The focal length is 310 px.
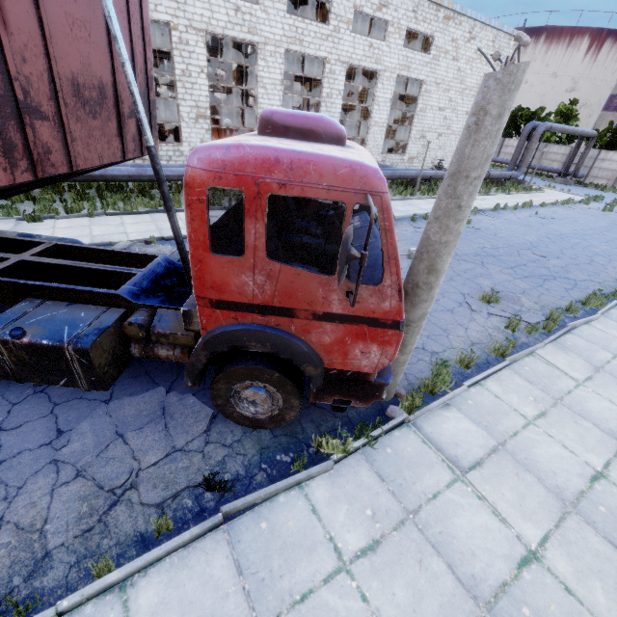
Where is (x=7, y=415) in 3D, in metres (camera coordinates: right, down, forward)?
(-4.28, 1.53, 4.39)

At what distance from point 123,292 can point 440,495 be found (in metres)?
5.07

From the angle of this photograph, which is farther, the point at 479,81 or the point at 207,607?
the point at 479,81

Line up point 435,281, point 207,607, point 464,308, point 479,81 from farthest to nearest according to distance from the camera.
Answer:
point 479,81 > point 464,308 > point 435,281 > point 207,607

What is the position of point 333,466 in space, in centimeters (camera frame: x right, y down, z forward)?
(33, 212, 415)

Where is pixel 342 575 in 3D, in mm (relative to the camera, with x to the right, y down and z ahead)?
(361, 2808, 3250)

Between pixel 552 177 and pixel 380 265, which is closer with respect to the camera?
pixel 380 265

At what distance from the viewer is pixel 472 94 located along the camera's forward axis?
26.6 meters

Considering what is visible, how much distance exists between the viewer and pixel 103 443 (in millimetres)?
4184

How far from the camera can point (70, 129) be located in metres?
3.43

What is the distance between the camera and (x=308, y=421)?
15.8ft

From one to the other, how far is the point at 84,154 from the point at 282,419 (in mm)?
4196

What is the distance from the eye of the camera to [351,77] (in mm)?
30422

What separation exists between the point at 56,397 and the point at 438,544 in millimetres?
5652

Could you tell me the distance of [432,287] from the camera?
4.27 metres

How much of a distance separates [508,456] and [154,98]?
772 cm

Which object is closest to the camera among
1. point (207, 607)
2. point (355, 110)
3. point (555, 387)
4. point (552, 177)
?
point (207, 607)

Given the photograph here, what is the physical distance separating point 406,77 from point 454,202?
2515 cm

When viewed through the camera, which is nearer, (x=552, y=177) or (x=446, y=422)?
(x=446, y=422)

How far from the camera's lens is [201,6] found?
1490cm

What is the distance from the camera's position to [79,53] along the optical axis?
11.0 ft

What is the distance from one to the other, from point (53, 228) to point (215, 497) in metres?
10.9

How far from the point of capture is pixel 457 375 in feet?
19.9
